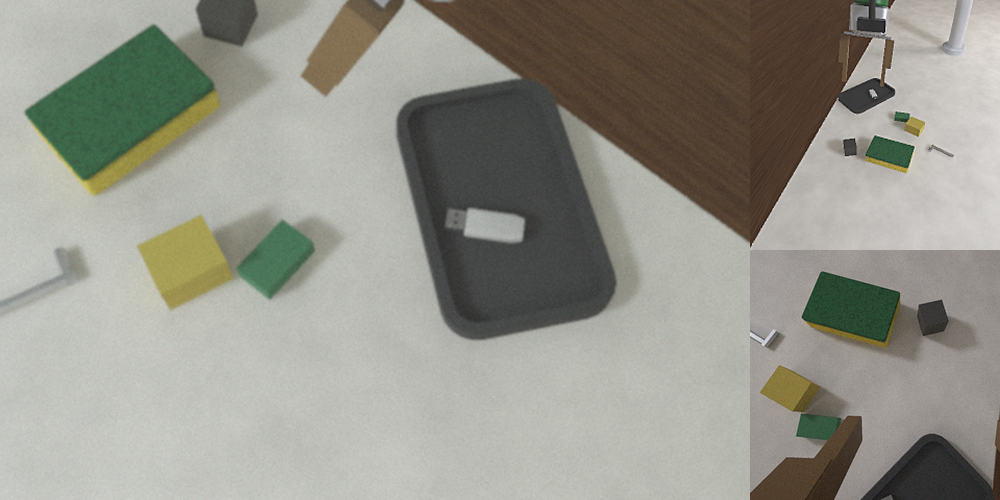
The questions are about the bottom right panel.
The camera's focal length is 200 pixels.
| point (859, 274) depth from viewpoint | 11.1 inches. |
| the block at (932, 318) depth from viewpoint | 8.9 inches. |
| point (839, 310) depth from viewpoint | 9.7 inches. |
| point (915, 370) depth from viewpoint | 9.7 inches. |
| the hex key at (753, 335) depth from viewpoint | 10.8 inches. |
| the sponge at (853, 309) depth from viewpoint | 9.6 inches. |
